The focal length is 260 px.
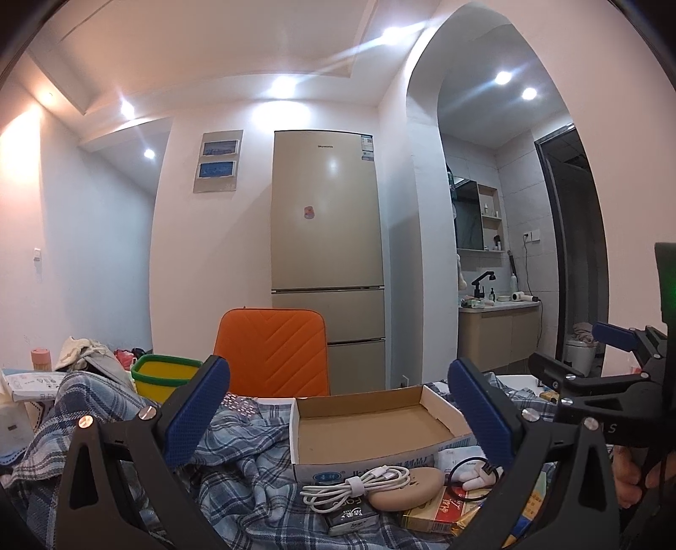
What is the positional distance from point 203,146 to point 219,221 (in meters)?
0.641

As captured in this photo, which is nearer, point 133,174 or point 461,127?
point 461,127

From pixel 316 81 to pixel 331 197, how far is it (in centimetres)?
114.4

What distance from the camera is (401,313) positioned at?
1.616 metres

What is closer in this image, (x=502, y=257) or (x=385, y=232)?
(x=385, y=232)

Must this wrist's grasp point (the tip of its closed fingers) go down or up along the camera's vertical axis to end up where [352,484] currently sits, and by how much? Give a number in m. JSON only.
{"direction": "down", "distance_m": 0.161}

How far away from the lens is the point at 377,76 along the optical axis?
1441 mm

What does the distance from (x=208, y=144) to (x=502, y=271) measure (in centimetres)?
261.2

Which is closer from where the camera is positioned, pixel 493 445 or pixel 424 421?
pixel 493 445

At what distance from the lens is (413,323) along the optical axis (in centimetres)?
145.4

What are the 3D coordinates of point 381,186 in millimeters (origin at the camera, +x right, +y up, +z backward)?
(327, 706, -1800)

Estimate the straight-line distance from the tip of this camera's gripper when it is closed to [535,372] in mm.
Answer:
146

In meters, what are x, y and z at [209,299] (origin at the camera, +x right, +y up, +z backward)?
(-0.831, -0.109, -1.549)

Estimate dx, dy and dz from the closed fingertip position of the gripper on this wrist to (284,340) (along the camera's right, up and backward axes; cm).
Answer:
(-14.7, -13.0, -58.4)

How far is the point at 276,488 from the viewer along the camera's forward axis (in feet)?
0.718

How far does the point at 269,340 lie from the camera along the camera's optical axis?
28.40 inches

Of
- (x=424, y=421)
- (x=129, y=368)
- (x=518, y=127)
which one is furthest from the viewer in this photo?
(x=129, y=368)

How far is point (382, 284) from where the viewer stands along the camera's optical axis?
122.2cm

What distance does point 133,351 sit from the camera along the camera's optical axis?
2.237m

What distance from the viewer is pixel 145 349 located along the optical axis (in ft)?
8.698

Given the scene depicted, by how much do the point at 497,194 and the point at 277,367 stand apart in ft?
7.562

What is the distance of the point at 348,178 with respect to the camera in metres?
1.212

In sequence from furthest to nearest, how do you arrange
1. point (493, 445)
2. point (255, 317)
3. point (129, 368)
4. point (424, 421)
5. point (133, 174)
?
point (133, 174)
point (129, 368)
point (255, 317)
point (424, 421)
point (493, 445)

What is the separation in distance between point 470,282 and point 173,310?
220.4cm

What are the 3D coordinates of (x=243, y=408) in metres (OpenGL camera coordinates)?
(-0.169, -0.229, -0.411)

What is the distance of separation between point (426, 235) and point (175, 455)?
4.741ft

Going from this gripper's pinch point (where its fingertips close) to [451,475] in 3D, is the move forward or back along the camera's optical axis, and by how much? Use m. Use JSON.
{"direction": "forward", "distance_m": 0.072}
